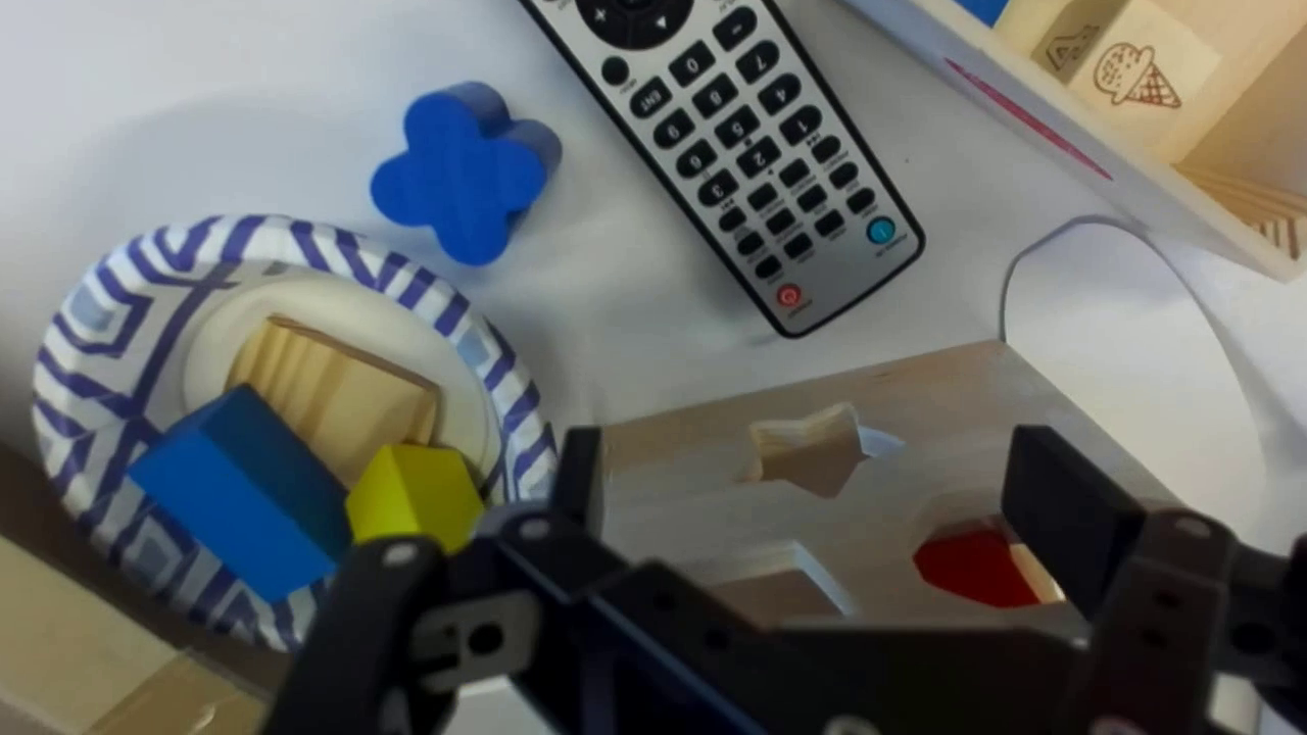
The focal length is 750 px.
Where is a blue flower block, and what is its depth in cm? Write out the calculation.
Pixel: (461, 174)
Endpoints: (402, 129), (527, 209)
Span in pixels = √((527 − 402)² + (209 − 129)²) = 148 px
True span ≈ 3.3 cm
Depth = focal length × true span / span in pixels = 750 × 3.3 / 148 = 16.7 cm
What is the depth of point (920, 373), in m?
0.233
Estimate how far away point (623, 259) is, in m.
0.227
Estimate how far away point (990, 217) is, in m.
0.224
